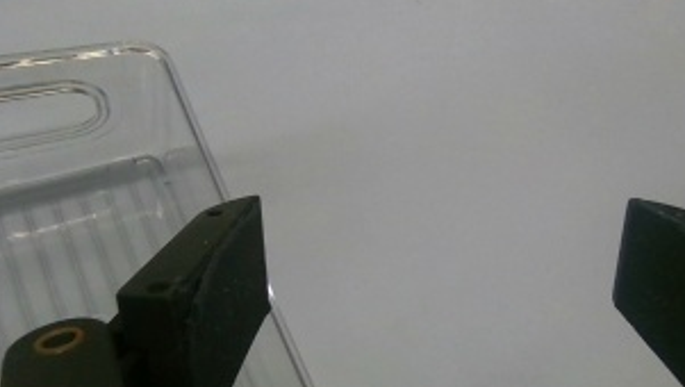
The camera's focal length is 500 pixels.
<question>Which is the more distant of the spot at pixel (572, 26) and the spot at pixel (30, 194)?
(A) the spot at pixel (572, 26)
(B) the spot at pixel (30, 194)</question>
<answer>(A) the spot at pixel (572, 26)</answer>
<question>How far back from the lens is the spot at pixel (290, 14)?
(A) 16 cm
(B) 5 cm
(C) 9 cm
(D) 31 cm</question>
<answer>(D) 31 cm</answer>
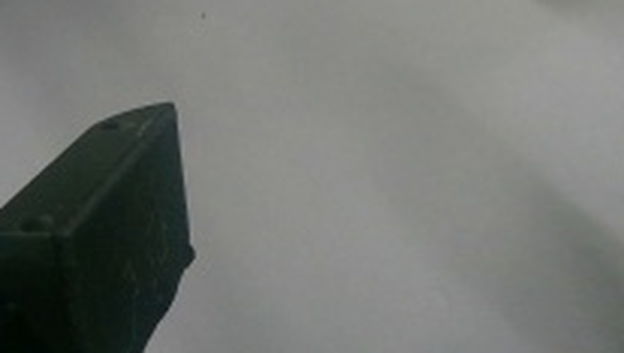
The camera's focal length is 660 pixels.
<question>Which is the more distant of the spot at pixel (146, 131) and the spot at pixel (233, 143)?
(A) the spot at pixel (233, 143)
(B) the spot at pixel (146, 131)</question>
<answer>(A) the spot at pixel (233, 143)</answer>
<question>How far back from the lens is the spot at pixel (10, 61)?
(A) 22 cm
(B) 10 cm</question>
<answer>(A) 22 cm</answer>
